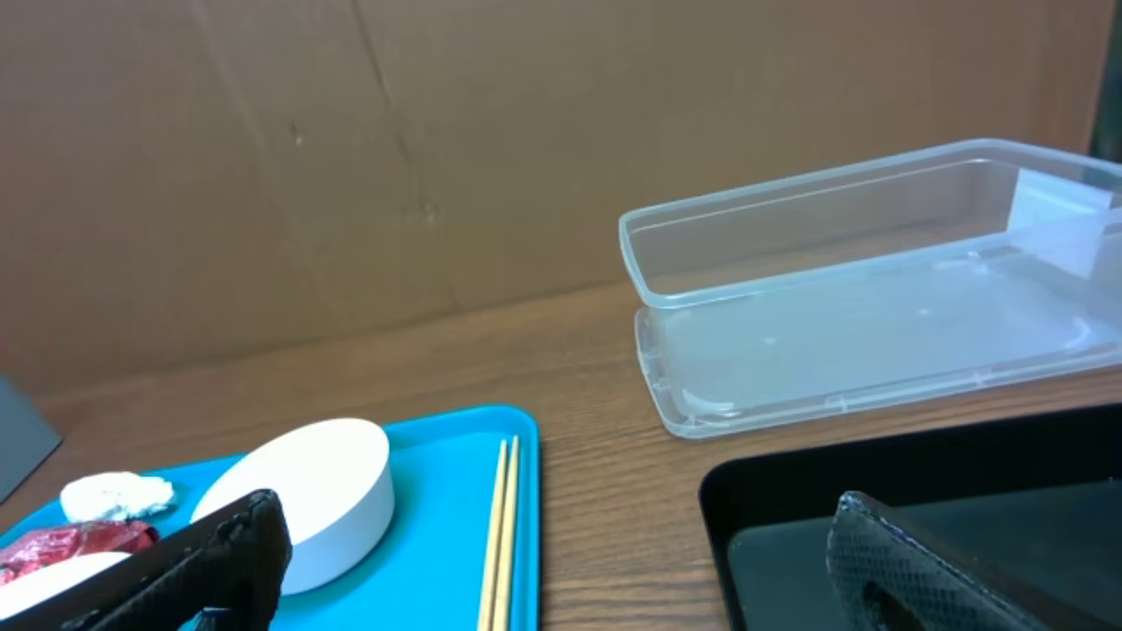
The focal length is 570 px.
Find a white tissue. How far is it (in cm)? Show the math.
Pixel: (118, 496)
Opposite edges: (60, 498), (172, 493)
Apparent size = sqrt((172 - 60)**2 + (498 - 493)**2) = 112 px
Real size ~ 8.7 cm
Depth = focal length * real size / apparent size = 570 * 8.7 / 112 = 44.3 cm
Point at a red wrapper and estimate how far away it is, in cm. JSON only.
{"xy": [44, 545], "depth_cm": 38.6}
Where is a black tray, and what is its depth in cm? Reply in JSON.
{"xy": [1054, 453], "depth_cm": 28.0}
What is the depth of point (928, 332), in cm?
35.8
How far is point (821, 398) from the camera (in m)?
0.38
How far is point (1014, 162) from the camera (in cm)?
44.4
